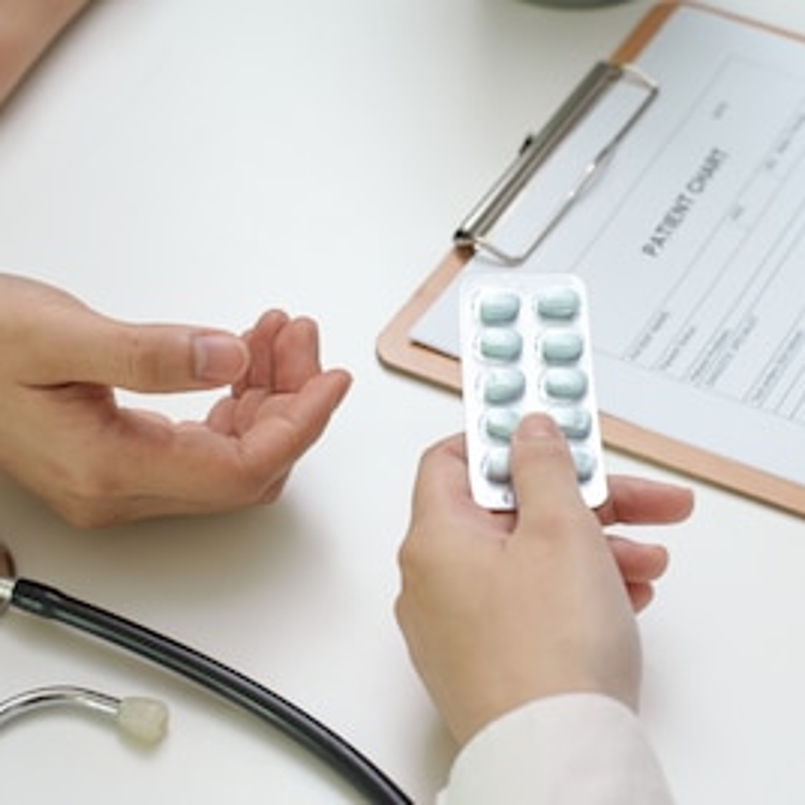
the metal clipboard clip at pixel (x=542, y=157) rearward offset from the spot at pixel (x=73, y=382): 14.1 cm
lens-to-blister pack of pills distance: 84.1 cm
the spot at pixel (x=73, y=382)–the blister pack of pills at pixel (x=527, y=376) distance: 14.3 cm
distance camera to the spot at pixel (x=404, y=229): 95.9 cm
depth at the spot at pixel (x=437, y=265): 94.6 cm
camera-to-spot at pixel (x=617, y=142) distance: 99.3 cm
